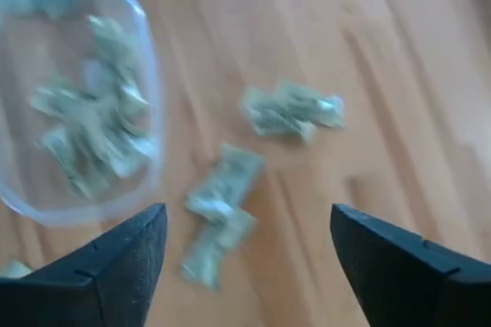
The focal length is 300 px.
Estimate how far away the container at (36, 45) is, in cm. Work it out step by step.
Real size ~ 15.2 cm
Edge pixels: (55, 20), (86, 222)
Size in pixels = sqrt((86 - 55)**2 + (222 - 20)**2) = 204 px
Distance from the camera = focal length * real size / size in pixels = 300 * 15.2 / 204 = 22.4 cm
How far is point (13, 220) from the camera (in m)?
0.20
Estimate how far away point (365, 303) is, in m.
0.09
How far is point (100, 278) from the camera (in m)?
0.06
